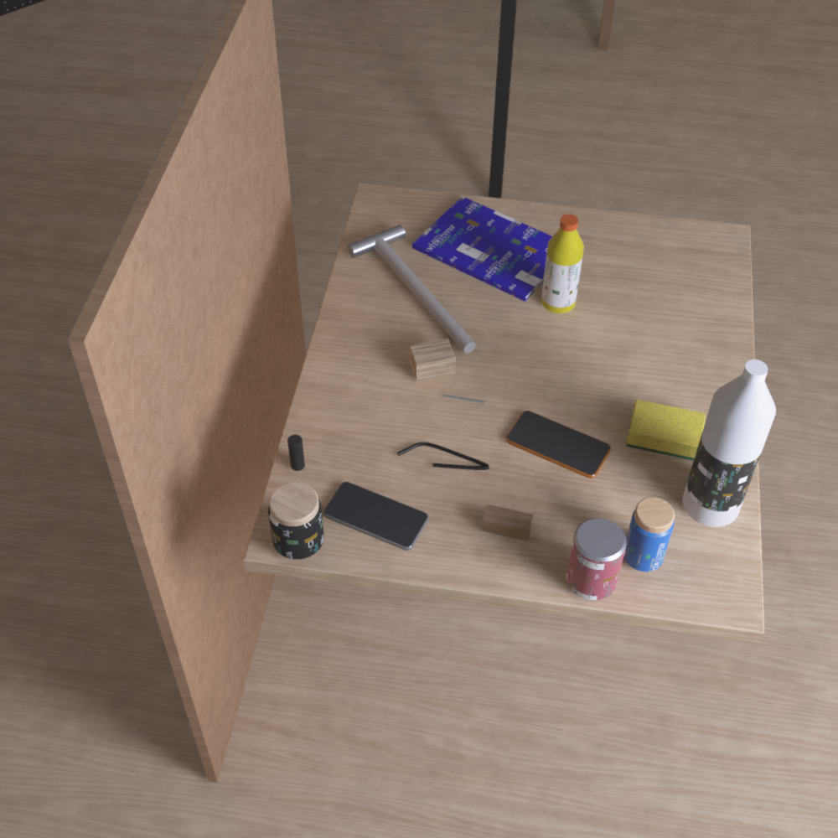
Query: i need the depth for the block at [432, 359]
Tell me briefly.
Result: 1.96 meters.
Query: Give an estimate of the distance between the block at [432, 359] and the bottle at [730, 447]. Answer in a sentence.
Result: That's roughly 0.53 meters.
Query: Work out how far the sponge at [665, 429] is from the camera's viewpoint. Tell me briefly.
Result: Roughly 1.87 meters.
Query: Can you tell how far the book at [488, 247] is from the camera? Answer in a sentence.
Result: The camera is 2.18 meters from the book at [488, 247].
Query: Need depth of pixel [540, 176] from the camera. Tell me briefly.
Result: Depth: 3.68 meters.
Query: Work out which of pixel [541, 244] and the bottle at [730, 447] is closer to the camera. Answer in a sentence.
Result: The bottle at [730, 447] is nearer.
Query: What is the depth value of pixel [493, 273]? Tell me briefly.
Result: Close to 2.14 meters.
